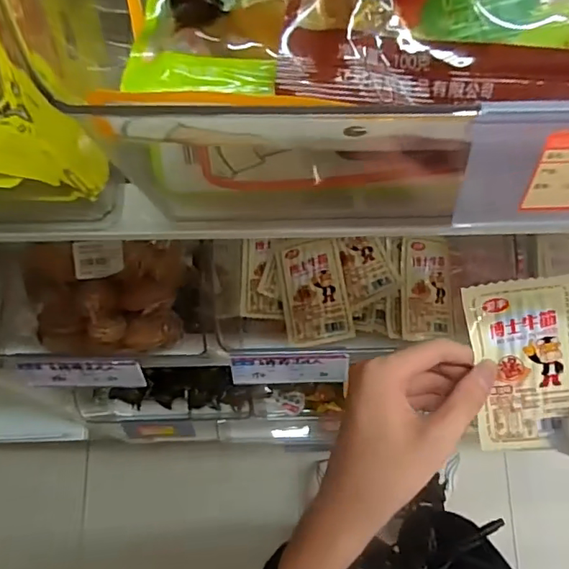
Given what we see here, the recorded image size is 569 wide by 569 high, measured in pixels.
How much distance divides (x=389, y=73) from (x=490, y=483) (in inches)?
59.02

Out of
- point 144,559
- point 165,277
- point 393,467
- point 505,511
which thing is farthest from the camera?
point 144,559

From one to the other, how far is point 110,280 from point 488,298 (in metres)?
0.30

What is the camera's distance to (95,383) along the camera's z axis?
484 millimetres

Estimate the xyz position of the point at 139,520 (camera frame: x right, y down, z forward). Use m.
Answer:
(-0.430, 0.707, 1.577)

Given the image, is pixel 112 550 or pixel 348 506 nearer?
pixel 348 506

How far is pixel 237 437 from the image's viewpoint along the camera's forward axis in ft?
3.90

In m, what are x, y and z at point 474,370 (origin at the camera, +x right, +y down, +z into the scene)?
(0.124, 0.056, 0.330)

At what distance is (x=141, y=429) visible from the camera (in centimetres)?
78.5

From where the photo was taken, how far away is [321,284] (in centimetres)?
52.6

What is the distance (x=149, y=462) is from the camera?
5.312ft

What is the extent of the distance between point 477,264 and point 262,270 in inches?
9.04

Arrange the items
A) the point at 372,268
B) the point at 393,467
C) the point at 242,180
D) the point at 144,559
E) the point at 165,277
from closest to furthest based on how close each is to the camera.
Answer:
the point at 242,180, the point at 393,467, the point at 165,277, the point at 372,268, the point at 144,559

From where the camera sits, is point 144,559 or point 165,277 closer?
point 165,277

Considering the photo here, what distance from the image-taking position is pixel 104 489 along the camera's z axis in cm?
153.6

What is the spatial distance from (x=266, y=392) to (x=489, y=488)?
0.93 metres

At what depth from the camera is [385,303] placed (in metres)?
0.53

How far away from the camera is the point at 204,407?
33.93 inches

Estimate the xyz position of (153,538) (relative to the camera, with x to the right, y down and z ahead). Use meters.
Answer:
(-0.391, 0.763, 1.579)

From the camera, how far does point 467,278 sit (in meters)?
0.55

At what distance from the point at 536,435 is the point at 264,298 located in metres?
0.30

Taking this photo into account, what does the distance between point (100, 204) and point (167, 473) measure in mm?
1568

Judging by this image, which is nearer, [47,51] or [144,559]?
[47,51]
